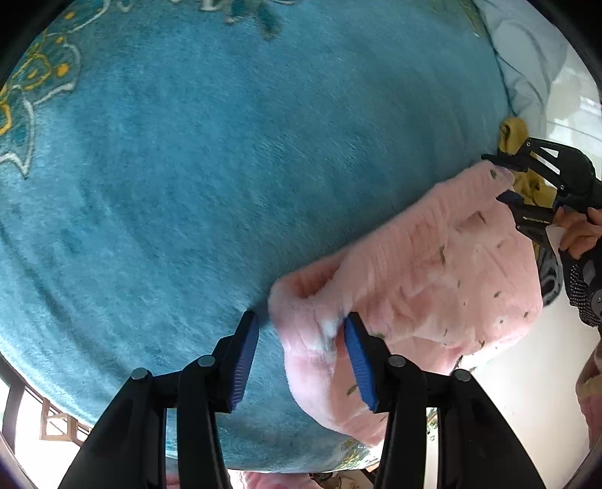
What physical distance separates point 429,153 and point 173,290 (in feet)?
0.63

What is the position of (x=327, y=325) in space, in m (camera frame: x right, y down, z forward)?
(0.013, 0.033, 0.108)

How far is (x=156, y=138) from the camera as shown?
0.273 ft

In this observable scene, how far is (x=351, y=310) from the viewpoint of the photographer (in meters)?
0.12

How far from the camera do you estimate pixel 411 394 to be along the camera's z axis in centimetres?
5.7

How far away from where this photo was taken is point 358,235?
138mm

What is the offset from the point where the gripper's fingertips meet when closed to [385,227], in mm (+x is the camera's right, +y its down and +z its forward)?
(52, -53, 1)

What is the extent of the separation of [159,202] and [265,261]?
0.06 meters

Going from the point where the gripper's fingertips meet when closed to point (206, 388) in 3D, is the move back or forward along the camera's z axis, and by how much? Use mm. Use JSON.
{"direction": "back", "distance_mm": 68}

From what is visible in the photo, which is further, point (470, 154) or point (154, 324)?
point (470, 154)

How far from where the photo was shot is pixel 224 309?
121mm

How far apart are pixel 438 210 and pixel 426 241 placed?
0.03 metres

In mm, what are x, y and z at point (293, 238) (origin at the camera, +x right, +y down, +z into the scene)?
(-3, -10, 123)

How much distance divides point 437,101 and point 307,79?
114 mm

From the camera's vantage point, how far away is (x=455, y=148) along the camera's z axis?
15.1cm

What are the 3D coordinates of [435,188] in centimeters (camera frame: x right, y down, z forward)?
(9.9, -5.0, 14.2)

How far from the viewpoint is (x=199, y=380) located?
63 millimetres

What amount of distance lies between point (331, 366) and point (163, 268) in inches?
4.10

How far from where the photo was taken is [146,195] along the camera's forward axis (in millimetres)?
90

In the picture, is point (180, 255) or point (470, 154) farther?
point (470, 154)

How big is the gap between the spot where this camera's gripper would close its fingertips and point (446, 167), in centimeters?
16.6

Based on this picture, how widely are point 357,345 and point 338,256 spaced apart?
56mm

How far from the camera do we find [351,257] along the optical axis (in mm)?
123

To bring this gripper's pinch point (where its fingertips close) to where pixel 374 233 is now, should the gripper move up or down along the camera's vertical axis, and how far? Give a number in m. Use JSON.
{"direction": "up", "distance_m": 0.048}
